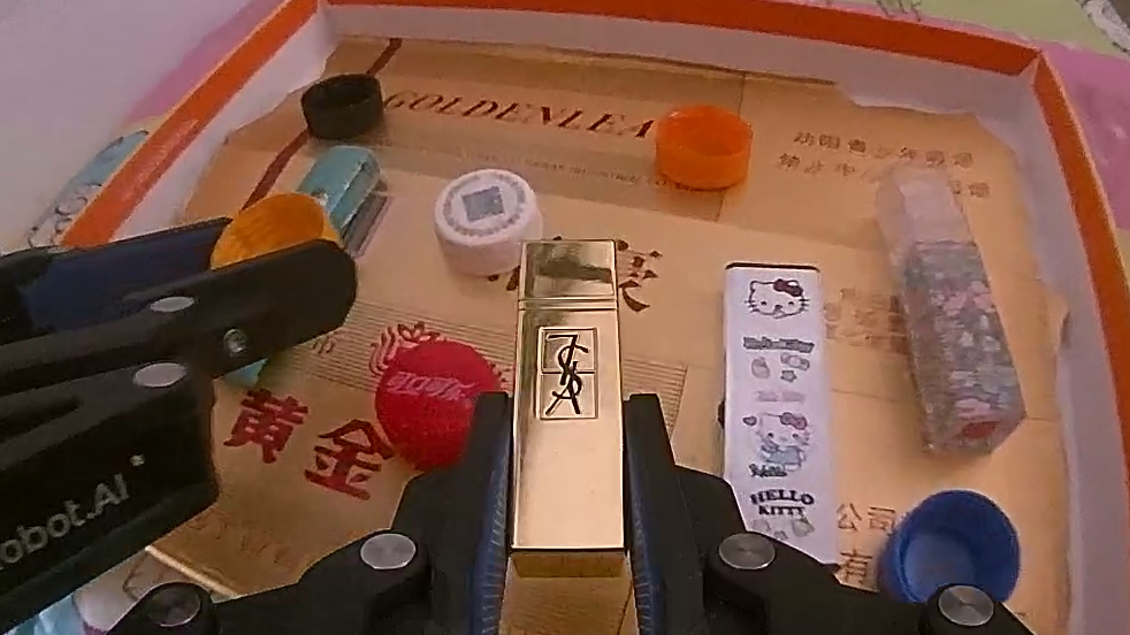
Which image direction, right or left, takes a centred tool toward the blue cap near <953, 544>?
right

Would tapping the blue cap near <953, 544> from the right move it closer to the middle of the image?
yes

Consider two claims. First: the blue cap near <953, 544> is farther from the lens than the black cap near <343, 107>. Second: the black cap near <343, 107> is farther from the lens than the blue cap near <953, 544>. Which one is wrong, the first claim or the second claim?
the first claim

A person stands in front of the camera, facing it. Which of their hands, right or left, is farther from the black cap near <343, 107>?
left

